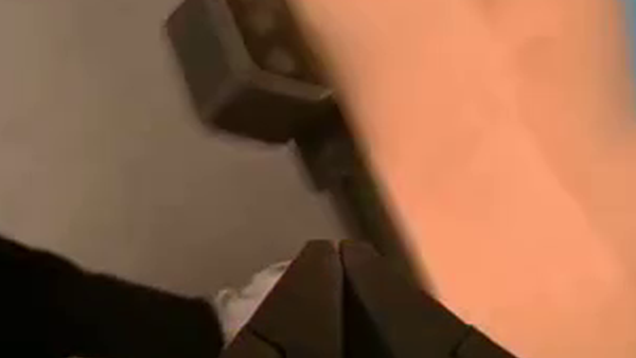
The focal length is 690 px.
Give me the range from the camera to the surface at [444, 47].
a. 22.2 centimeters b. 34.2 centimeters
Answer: a. 22.2 centimeters
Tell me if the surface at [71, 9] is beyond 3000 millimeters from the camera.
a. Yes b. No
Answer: b. No
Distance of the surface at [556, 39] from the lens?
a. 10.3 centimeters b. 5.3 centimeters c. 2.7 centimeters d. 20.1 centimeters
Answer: d. 20.1 centimeters
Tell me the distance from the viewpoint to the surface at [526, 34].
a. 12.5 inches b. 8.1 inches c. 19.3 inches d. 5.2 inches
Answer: b. 8.1 inches
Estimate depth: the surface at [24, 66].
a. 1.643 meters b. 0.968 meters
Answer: a. 1.643 meters
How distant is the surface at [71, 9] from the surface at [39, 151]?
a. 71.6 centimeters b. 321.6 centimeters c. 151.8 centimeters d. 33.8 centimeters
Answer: d. 33.8 centimeters
